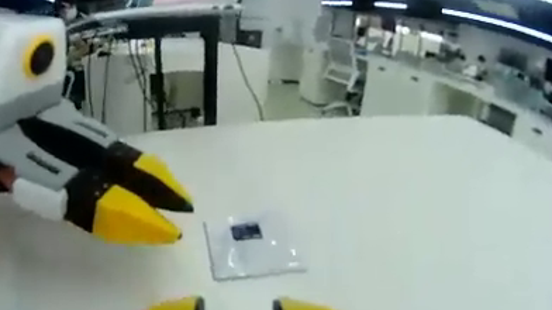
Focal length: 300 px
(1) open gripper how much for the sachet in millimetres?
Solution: 68 mm, roughly.
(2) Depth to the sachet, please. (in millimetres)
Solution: Around 210 mm.
